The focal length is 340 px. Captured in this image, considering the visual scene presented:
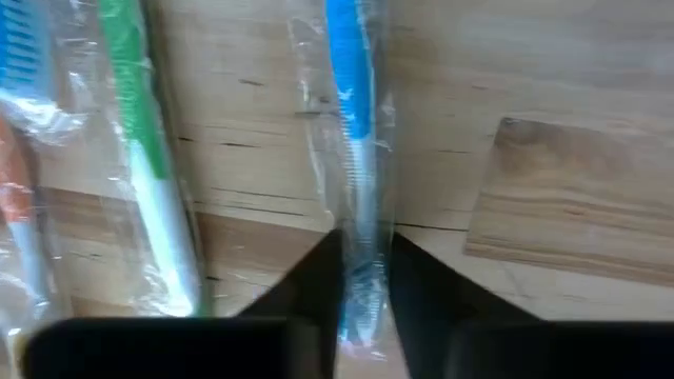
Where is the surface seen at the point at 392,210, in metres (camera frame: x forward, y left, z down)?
(0.096, -0.015, 0.005)

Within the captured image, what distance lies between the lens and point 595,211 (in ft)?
0.307

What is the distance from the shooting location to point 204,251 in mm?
108

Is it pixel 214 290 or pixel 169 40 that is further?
pixel 214 290

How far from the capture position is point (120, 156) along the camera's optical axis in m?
0.097

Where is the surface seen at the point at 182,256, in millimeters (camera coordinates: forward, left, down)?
(101, 47, 19)

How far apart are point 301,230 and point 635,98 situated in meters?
0.093

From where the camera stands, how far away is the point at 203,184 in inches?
3.96

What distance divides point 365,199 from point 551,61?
56 millimetres

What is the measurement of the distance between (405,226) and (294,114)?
45 millimetres

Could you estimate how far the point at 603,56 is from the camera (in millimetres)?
80

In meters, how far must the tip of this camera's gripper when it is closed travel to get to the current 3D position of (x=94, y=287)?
0.095

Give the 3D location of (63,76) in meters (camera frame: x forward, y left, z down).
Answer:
(0.088, 0.072, -0.031)

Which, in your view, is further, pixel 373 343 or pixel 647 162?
pixel 373 343

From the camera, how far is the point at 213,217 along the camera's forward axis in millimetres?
104

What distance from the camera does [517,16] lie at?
79 millimetres

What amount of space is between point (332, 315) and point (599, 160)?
81mm

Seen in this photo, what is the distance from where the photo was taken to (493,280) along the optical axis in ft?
0.340

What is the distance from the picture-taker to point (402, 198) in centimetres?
9.6

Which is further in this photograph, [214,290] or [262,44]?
[214,290]

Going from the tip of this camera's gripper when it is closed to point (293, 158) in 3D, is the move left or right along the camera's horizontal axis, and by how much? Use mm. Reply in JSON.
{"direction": "left", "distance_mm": 23}

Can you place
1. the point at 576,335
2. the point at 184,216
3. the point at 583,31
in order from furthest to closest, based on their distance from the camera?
the point at 184,216, the point at 583,31, the point at 576,335

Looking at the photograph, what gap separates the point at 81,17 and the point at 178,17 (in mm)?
23

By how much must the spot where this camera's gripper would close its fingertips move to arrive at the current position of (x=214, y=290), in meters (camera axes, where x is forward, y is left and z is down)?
(0.003, 0.052, 0.013)

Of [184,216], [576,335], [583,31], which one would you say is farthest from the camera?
[184,216]

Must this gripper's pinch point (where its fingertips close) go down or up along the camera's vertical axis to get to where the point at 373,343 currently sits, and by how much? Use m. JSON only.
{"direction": "down", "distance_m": 0.030}

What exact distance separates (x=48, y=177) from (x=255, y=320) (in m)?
0.104
